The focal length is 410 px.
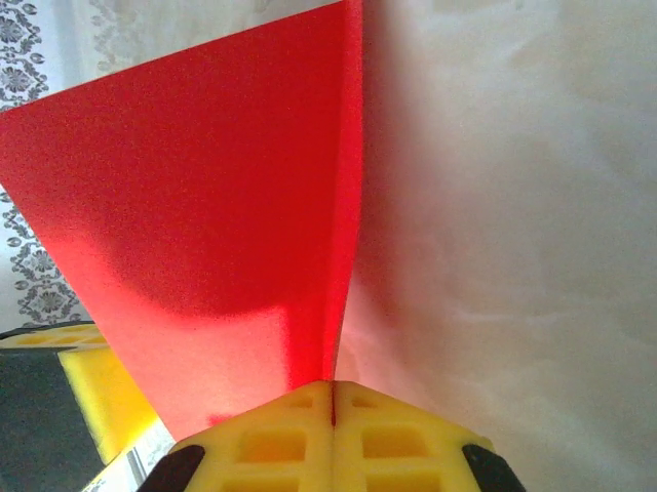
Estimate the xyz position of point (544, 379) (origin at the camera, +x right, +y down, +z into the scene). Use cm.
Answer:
(3.7, 2.2, 6.8)

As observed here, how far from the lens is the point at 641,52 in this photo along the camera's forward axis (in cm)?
5.2

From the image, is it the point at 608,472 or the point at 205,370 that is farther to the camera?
the point at 205,370

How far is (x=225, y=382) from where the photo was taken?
119 millimetres

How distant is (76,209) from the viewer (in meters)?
0.101

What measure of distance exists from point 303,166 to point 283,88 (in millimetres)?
18

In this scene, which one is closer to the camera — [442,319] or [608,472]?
[608,472]

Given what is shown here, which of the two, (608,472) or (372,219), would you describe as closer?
(608,472)

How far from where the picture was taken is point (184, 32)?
0.608 ft

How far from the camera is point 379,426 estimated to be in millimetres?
70

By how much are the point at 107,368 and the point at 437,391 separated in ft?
0.313

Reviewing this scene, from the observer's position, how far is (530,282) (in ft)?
0.224

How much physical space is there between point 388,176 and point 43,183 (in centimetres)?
8.4

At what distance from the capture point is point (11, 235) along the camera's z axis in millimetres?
537

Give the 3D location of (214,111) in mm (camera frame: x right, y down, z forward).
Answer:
(-26, -32, 92)

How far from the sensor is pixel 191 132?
94mm

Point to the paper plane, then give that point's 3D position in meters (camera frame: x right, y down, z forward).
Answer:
(204, 204), at (-0.030, -0.011, 0.099)

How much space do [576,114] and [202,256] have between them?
0.085 meters
